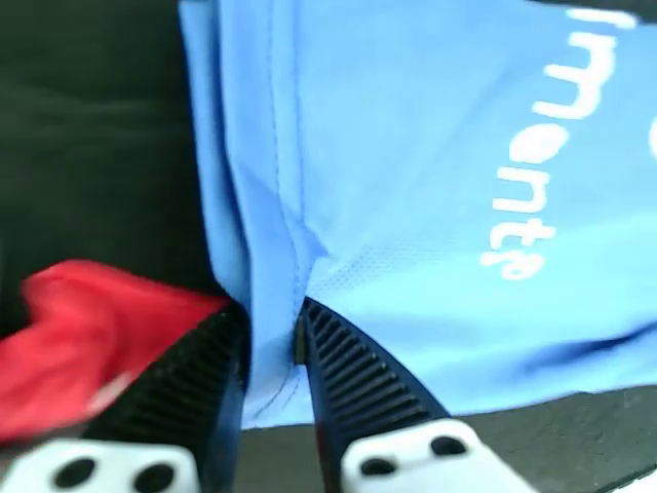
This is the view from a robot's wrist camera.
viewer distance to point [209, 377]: 100 millimeters
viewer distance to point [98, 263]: 158 millimeters
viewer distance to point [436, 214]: 152 millimeters
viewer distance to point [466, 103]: 140 millimeters
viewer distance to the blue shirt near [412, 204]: 150 millimeters
